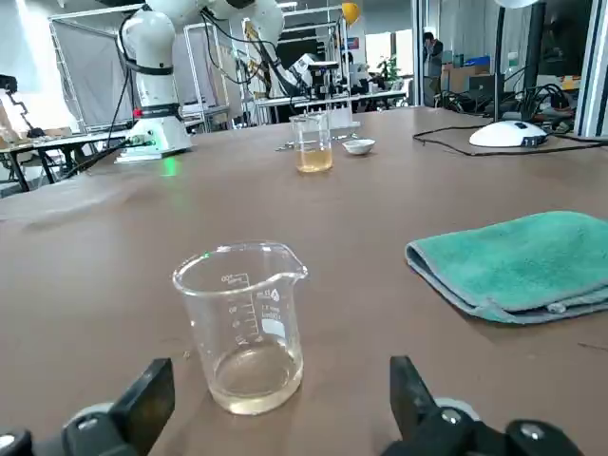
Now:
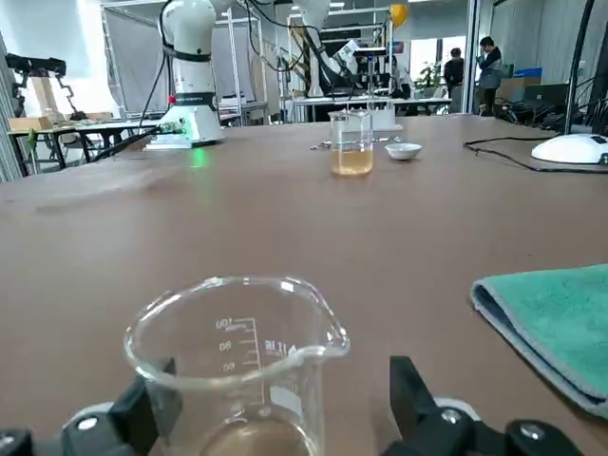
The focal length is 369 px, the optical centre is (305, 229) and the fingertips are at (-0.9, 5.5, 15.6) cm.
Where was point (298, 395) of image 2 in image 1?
[282, 323]
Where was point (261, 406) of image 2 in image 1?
[256, 336]
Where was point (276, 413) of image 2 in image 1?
[268, 339]
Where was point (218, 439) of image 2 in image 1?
[231, 357]
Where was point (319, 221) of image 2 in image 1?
[288, 213]
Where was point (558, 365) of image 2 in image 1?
[457, 291]
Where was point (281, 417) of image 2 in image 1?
[271, 341]
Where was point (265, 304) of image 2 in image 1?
[254, 263]
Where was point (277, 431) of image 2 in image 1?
[270, 350]
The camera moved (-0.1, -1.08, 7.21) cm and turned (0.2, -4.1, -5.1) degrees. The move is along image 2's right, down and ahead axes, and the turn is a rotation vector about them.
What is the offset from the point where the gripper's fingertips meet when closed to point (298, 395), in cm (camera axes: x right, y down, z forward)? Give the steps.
Match in image 1: (282, 323)
Lens distortion: small
With the camera's turn undone = (282, 323) rotated by (-0.2, 4.1, 5.1) degrees = (300, 323)
Disparity in y = 323 − 395 = -72 px
Pixels from centre = 323 − 229 = 94 px
Depth = (focal length × move down − pixels from centre × move ahead) ÷ disparity = (369 × (-1.08) − 94 × 7.21) ÷ (-72) = (-398.52 − 677.74) ÷ (-72) = -1076.26 ÷ (-72) = 14.9 cm
Right of the camera = (x − centre x) × depth ÷ focal length = (298 − 305) × 14.9 ÷ 369 = -0.3 cm
Down from the camera = (y − centre y) × depth ÷ focal length = (395 − 229) × 14.9 ÷ 369 = 6.7 cm
From the fingertips = (right, down, depth) − fingertips = (-0.3, 6.7, 14.9) − (-0.9, 5.5, 15.6) = (0.6, 1.2, -0.7) cm
If I closed now, would that point be between the fingertips? maybe
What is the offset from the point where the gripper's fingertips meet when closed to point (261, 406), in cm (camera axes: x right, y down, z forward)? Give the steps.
Match in image 1: (256, 336)
Lens distortion: small
With the camera's turn undone = (256, 336) rotated by (-0.2, 4.1, 5.1) degrees = (273, 333)
Disparity in y = 333 − 406 = -73 px
Pixels from centre = 333 − 229 = 104 px
Depth = (focal length × move down − pixels from centre × move ahead) ÷ disparity = (369 × (-1.08) − 104 × 7.21) ÷ (-73) = (-398.52 − 749.84) ÷ (-73) = -1148.36 ÷ (-73) = 15.7 cm
Right of the camera = (x − centre x) × depth ÷ focal length = (261 − 305) × 15.7 ÷ 369 = -1.9 cm
Down from the camera = (y − centre y) × depth ÷ focal length = (406 − 229) × 15.7 ÷ 369 = 7.5 cm
From the fingertips = (right, down, depth) − fingertips = (-1.9, 7.5, 15.7) − (-0.9, 5.5, 15.6) = (-1.0, 2.0, 0.1) cm
If I closed now, would that point be between the fingertips? no
